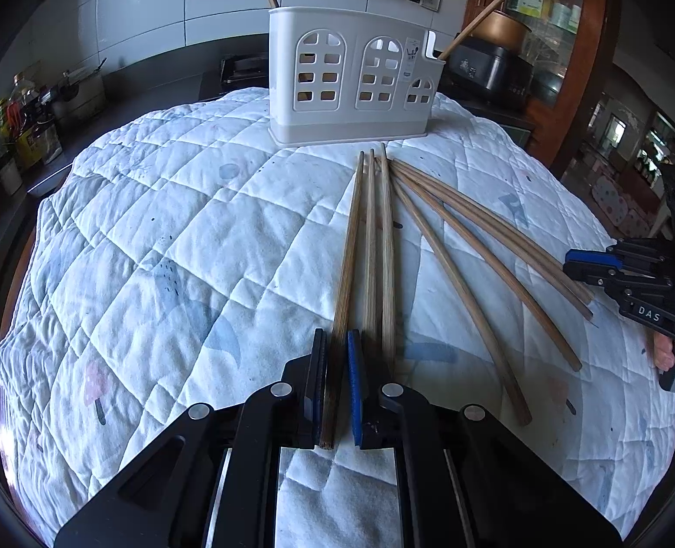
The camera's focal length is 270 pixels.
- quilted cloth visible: Yes.
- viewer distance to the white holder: 199mm.
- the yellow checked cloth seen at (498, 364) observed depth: Not in view.
